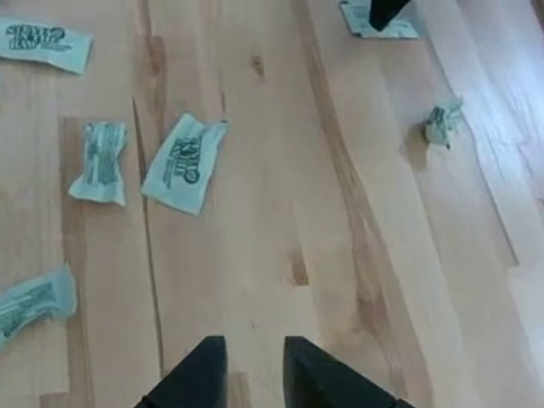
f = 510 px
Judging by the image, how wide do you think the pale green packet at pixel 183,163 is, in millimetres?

33 millimetres

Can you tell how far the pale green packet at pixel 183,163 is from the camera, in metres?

0.288 metres

